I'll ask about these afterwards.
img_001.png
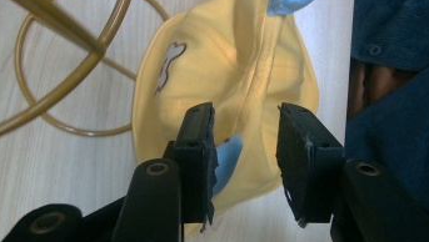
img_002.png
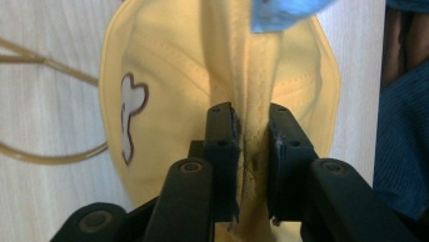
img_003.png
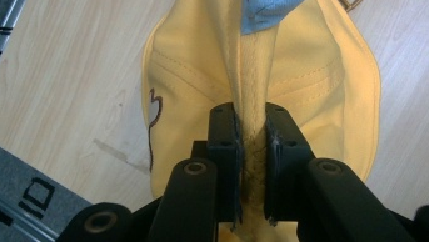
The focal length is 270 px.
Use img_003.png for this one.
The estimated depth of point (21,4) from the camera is 42.5 inches.
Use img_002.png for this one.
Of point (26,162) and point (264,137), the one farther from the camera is point (26,162).
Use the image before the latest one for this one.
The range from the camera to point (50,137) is 8.6 inches.
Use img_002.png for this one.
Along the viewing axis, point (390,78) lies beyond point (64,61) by 1.5 inches.
